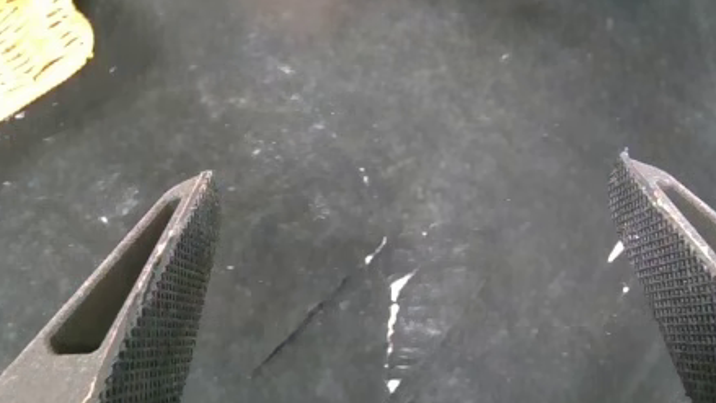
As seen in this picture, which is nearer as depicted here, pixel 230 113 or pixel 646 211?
pixel 646 211

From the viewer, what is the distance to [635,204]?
0.106m

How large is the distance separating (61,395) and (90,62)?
9.63 inches

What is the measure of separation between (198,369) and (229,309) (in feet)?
0.090

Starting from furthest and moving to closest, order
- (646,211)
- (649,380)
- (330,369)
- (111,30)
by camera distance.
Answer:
(111,30) > (649,380) > (330,369) > (646,211)

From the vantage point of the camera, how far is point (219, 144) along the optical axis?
0.868 feet

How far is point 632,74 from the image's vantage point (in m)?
0.349

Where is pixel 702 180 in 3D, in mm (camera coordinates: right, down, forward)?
(216, -13, 323)

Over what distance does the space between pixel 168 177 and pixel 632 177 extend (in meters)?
0.206

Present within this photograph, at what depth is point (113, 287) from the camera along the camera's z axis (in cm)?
8.3

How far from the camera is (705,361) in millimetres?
86

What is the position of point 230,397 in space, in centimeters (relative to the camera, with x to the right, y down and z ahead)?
(-5.2, 8.0, 21.7)

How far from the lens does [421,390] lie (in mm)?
233

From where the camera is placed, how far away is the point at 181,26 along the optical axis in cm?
28.9

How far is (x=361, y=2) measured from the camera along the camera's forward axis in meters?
0.325

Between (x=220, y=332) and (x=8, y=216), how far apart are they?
10.5cm

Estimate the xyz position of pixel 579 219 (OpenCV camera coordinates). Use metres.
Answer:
(0.124, 0.010, 0.291)

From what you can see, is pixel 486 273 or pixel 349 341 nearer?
pixel 349 341

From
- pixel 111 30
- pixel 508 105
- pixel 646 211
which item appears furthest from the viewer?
pixel 508 105

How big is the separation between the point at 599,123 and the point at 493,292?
141 millimetres

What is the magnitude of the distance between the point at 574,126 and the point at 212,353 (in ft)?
0.797

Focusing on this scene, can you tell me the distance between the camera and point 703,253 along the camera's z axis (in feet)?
0.282
